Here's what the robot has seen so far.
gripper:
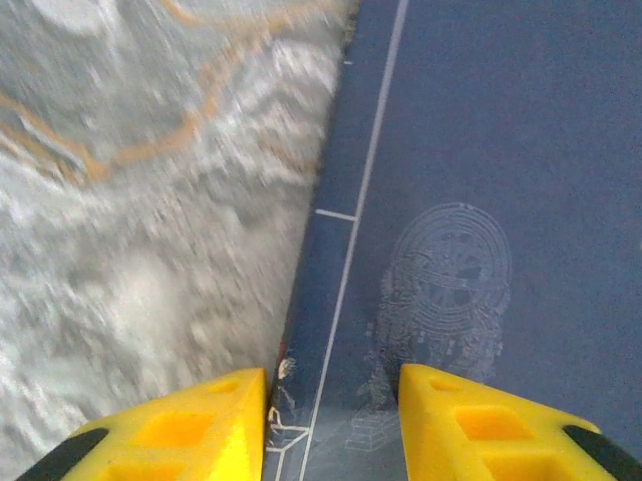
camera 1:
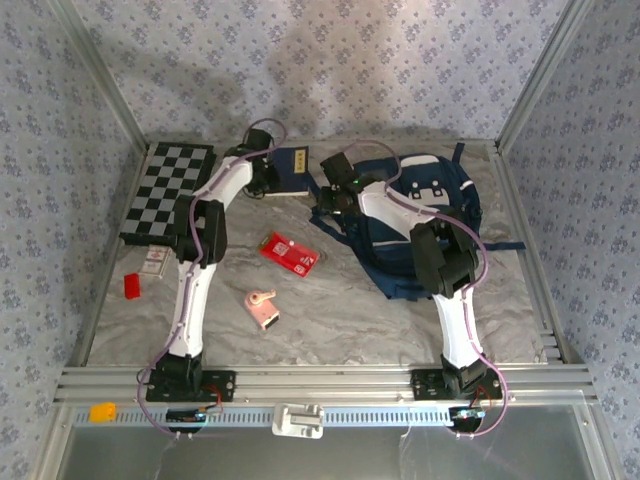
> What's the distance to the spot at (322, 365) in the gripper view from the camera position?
Roughly 0.093 m
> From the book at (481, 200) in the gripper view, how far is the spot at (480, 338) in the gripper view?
Roughly 0.034 m
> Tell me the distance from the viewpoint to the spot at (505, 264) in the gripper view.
Roughly 0.097 m
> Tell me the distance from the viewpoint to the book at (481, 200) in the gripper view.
Roughly 0.095 m
